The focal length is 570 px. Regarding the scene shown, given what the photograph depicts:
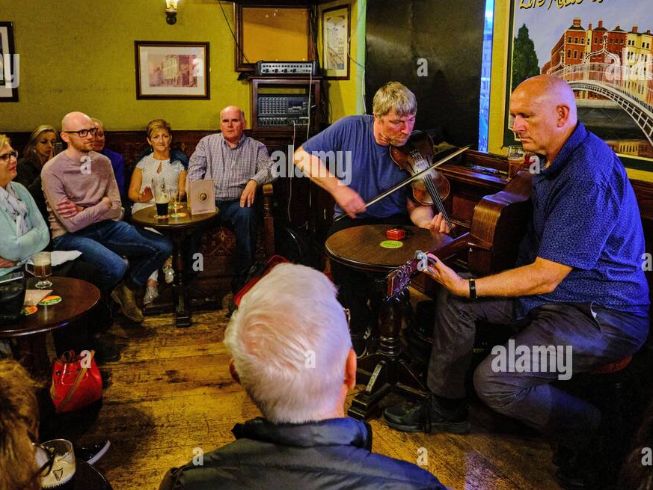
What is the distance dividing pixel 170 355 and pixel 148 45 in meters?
3.71

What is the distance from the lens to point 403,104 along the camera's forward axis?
3303 mm

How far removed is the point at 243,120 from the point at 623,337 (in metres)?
3.47

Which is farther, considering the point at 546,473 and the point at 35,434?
the point at 546,473

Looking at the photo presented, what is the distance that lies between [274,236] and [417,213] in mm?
1706

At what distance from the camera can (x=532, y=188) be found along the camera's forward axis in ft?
9.01

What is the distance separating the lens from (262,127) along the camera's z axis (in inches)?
223

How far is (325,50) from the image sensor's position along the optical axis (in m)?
5.96

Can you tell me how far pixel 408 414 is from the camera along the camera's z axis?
9.74ft

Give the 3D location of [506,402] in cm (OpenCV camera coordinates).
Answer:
(73, 64, 241)

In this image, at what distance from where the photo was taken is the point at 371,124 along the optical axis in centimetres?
362

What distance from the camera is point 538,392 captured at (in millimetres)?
2409

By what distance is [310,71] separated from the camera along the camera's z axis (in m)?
5.60

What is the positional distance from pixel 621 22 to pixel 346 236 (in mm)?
1818

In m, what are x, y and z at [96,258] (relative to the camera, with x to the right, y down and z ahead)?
(-1.58, 0.09, 3.88)

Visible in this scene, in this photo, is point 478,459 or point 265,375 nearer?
point 265,375

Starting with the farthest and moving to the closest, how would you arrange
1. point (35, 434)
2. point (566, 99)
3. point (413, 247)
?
1. point (413, 247)
2. point (566, 99)
3. point (35, 434)

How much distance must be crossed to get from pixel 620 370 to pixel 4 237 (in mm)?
3004

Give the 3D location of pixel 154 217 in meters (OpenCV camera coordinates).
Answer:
(-1.27, -0.21, 4.17)

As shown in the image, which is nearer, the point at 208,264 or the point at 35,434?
the point at 35,434

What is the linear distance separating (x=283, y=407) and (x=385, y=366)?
6.94 ft

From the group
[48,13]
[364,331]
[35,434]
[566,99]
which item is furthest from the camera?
[48,13]

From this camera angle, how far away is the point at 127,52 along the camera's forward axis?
592 cm
